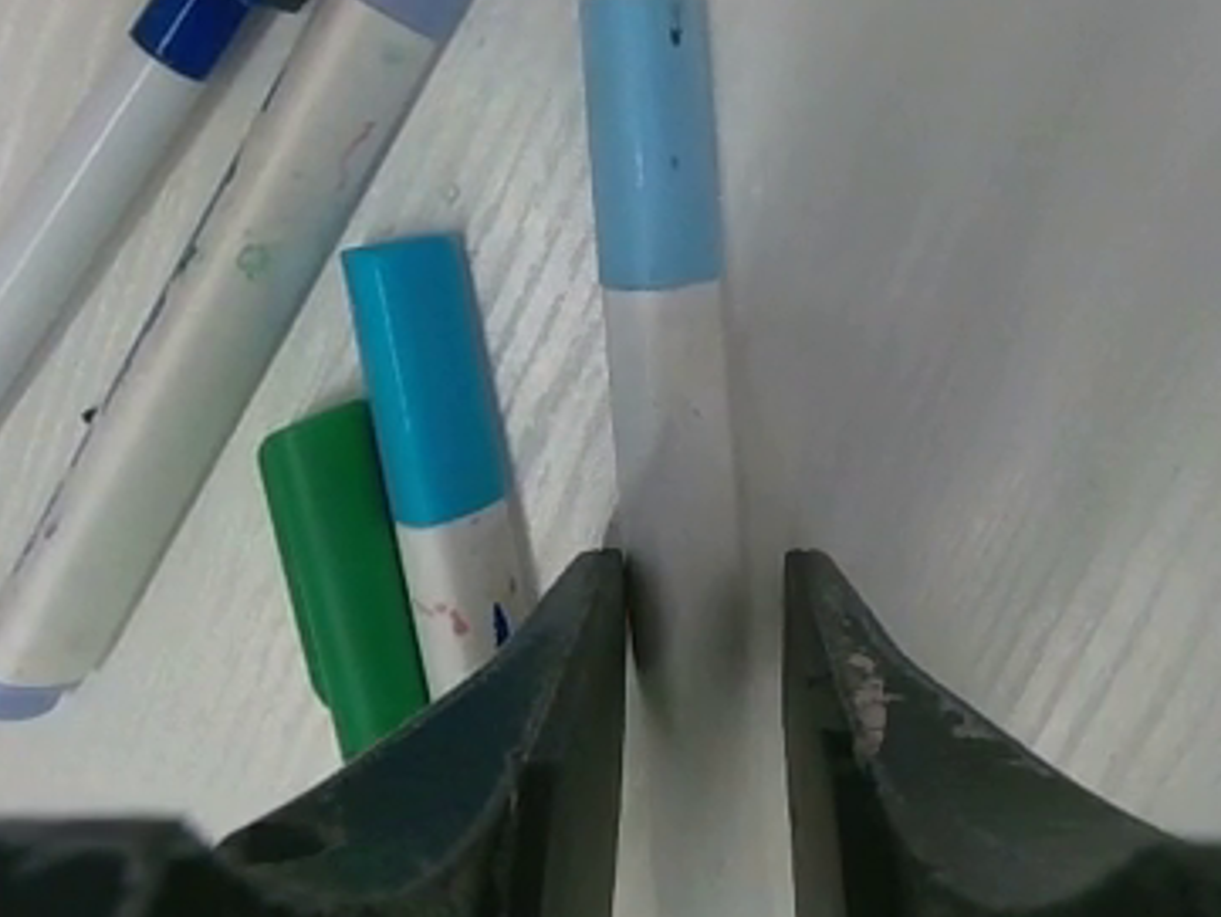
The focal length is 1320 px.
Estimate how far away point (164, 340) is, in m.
0.139
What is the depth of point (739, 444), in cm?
14.7
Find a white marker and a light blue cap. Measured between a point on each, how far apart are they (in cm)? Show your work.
White marker: pixel (674, 414), depth ≈ 14.1 cm
Light blue cap: pixel (644, 126), depth ≈ 13.5 cm
Offset in the image plane ≈ 3.0 cm
Depth offset = 14.1 − 13.5 = 0.6 cm
Distance = √(offset in the image plane² + depth offset²) = √(3.0² + 0.6²) = 3.1 cm
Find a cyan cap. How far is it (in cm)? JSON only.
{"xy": [424, 363], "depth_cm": 13.9}
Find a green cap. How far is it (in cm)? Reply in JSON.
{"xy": [329, 566], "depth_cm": 14.3}
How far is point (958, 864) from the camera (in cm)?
6.7
